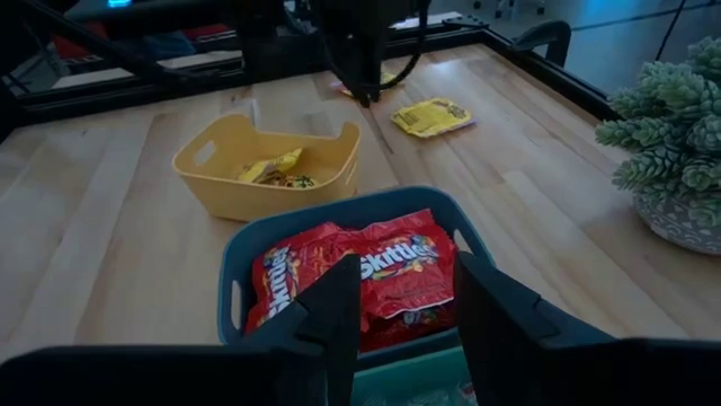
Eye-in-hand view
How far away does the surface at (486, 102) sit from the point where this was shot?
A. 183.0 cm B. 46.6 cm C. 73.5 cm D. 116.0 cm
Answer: B
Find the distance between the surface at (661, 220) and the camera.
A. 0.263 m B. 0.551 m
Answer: A
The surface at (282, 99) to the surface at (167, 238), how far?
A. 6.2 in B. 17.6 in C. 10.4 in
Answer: C
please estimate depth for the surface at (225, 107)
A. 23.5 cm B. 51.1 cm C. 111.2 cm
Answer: B
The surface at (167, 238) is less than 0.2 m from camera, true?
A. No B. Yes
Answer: A
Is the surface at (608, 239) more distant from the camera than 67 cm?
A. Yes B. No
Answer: B
